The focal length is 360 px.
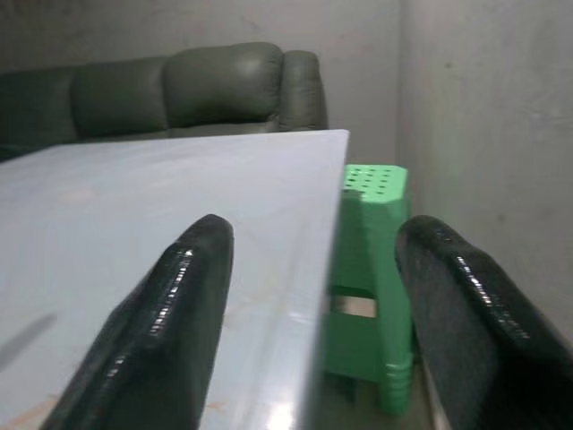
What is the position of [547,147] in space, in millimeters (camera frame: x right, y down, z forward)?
(266, -65, 368)

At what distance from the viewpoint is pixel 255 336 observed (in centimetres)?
21.8

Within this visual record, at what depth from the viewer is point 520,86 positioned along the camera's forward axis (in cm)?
42.4

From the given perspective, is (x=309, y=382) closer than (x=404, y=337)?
Yes

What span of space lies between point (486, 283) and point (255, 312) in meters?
0.187

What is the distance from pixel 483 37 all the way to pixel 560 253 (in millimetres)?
365

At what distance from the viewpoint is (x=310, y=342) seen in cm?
21.2

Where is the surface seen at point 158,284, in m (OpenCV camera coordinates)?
(-0.023, 0.013, 0.065)

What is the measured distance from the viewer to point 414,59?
1.113 meters

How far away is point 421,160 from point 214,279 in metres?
1.050

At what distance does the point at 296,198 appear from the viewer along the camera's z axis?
418 millimetres

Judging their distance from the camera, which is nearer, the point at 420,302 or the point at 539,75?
the point at 420,302

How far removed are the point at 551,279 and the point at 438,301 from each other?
0.369m

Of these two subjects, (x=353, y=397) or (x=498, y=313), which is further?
(x=353, y=397)

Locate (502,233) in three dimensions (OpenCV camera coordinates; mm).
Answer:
(289, 29, 482)

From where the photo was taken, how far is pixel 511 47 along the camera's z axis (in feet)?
1.472

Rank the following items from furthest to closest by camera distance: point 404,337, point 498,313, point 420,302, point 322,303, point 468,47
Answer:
point 404,337, point 468,47, point 322,303, point 420,302, point 498,313

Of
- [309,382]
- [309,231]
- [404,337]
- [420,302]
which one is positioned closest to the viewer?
[420,302]

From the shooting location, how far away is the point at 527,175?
409 mm

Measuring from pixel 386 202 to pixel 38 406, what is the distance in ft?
2.152

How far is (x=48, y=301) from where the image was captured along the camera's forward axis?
27.2 cm

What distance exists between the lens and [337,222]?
0.359 metres

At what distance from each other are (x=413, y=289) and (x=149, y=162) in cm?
66.4
